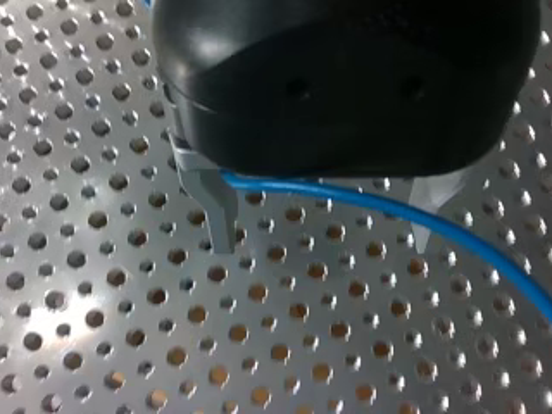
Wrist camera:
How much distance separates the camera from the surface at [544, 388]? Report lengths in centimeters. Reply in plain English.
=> The depth of the surface at [544, 388] is 21.9 centimeters.
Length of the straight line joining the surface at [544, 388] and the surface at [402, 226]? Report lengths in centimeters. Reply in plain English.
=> The surface at [544, 388] and the surface at [402, 226] sit about 9.0 centimeters from each other.
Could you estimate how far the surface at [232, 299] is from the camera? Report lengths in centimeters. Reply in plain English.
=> The surface at [232, 299] sits 23.4 centimeters from the camera.
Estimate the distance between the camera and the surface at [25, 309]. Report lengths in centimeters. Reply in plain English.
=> The surface at [25, 309] appears at a camera distance of 23.7 centimeters.
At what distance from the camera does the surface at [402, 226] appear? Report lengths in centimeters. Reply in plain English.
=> The scene depth at the surface at [402, 226] is 23.6 centimeters.
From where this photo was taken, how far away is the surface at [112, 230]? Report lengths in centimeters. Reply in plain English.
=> The surface at [112, 230] appears at a camera distance of 24.0 centimeters.
